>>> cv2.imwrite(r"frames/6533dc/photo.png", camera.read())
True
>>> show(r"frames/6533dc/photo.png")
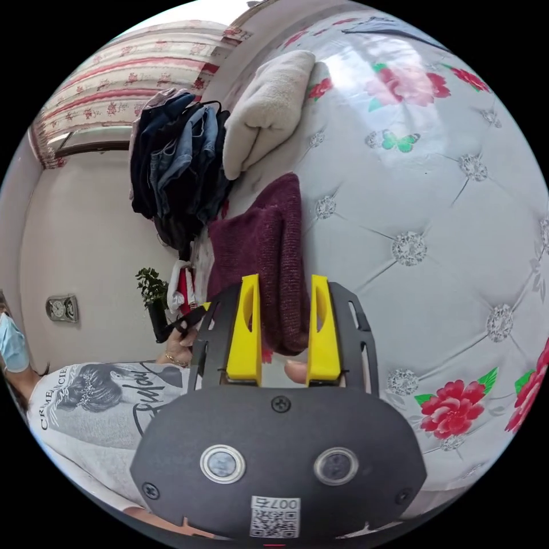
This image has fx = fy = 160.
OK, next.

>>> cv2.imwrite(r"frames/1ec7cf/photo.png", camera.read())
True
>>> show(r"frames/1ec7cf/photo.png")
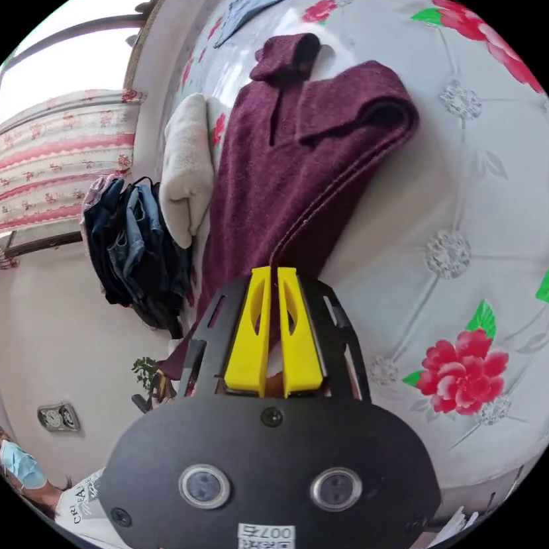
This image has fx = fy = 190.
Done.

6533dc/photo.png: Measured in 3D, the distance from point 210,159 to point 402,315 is fifty-eight centimetres.
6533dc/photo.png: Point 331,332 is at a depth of seven centimetres.
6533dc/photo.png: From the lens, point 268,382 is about thirty-two centimetres away.
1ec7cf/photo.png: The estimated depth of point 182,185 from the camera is thirty-five centimetres.
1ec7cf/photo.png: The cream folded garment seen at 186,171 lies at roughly thirty-four centimetres from the camera.
